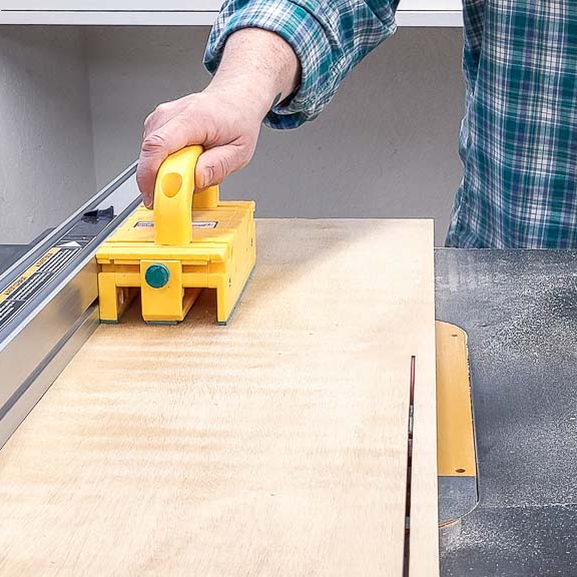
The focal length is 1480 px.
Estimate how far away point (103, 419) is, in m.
1.111
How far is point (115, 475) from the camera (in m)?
1.040
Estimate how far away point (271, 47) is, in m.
1.470
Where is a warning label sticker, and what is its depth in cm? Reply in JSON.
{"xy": [29, 283], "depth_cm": 123.9}
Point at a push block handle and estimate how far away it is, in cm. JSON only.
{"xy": [179, 197], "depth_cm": 126.8}
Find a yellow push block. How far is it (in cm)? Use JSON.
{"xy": [178, 248], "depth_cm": 126.6}
